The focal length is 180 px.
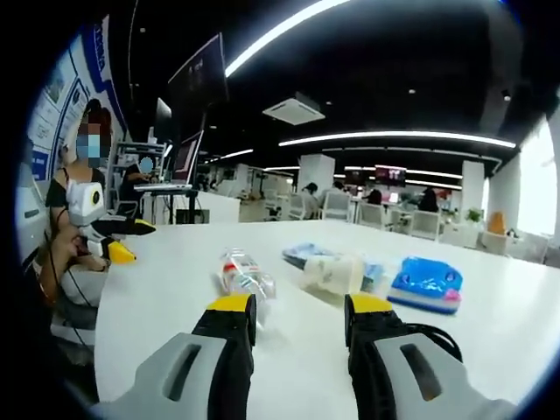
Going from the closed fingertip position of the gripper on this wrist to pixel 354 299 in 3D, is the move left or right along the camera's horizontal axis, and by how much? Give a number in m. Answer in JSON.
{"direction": "right", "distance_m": 0.022}

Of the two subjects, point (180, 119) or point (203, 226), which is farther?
point (180, 119)

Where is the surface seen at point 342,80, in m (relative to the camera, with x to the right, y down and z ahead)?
(0.695, -2.053, 2.263)

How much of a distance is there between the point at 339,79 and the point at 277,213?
10.566 feet

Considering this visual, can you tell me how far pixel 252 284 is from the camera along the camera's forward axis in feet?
0.68

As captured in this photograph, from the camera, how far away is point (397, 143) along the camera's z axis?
3937mm

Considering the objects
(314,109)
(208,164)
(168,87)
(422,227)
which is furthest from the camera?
(208,164)

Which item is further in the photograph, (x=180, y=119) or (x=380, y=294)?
(x=180, y=119)

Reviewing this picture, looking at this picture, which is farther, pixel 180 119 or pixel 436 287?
pixel 180 119

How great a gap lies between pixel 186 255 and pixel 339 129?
14.726ft

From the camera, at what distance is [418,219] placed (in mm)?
2075

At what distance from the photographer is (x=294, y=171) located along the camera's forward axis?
4993mm

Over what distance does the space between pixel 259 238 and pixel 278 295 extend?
0.36 meters

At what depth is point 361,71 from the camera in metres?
1.95

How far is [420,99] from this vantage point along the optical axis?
83.76 inches

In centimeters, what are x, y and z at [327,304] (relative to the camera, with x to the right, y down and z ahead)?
(4.6, 13.9, 25.7)

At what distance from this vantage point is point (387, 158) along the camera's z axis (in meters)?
4.52

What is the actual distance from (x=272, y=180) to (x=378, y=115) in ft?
10.34

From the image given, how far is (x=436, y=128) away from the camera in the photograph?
2.74 m

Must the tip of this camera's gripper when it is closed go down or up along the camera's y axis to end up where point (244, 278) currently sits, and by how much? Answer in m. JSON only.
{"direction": "down", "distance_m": 0.024}

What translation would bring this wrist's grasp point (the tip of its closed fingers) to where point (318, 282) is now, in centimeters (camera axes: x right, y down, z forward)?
(2.2, 5.3, 15.1)

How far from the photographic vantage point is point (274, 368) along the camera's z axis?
0.418ft

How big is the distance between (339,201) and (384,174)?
1.04 meters

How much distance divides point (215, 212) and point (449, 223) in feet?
11.73

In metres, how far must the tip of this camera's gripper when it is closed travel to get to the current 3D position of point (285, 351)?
0.09

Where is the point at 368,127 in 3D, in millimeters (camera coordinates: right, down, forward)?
(1616, -1952, 3671)

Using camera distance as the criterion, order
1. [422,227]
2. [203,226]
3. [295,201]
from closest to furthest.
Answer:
1. [203,226]
2. [422,227]
3. [295,201]
